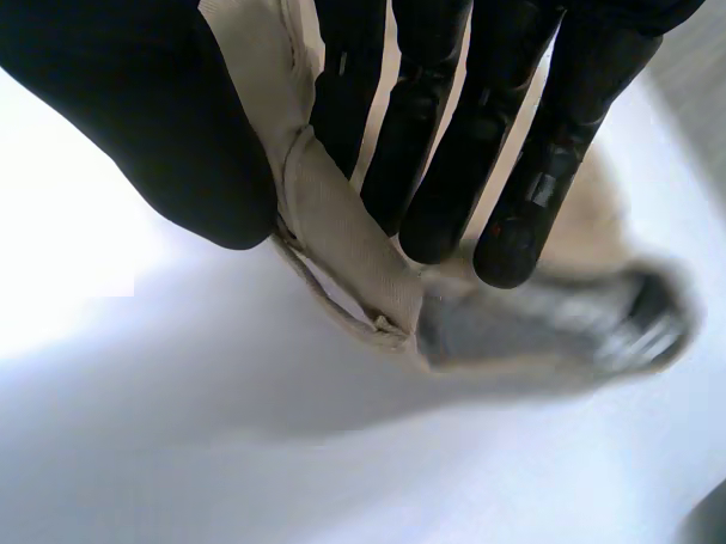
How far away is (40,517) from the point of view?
168 millimetres

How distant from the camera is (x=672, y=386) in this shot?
0.395 m

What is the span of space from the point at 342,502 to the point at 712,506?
0.317 metres

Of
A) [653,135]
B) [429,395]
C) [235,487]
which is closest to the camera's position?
[235,487]

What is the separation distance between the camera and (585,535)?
285 mm

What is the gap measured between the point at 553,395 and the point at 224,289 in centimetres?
22.8

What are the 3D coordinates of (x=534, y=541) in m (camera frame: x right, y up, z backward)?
(0.097, -0.153, -0.265)

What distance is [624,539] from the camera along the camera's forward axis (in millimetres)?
299

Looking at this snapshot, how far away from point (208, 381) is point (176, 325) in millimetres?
30

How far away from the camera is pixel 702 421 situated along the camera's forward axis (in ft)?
1.303

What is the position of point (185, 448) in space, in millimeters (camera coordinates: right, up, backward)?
(-75, -75, -197)

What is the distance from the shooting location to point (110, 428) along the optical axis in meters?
0.187

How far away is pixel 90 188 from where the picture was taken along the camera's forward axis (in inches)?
8.60

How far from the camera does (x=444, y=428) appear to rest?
10.41 inches

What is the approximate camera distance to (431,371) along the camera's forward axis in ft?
0.903

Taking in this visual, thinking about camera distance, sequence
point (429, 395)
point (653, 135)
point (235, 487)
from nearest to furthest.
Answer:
point (235, 487), point (429, 395), point (653, 135)

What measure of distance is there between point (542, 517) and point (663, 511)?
0.121m

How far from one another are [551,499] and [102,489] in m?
0.245

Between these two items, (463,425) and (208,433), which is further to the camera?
(463,425)

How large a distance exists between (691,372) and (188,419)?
16.95 inches

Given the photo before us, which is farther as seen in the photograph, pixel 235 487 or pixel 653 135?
pixel 653 135

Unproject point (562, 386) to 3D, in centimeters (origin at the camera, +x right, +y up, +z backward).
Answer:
(13.9, -8.0, -32.7)
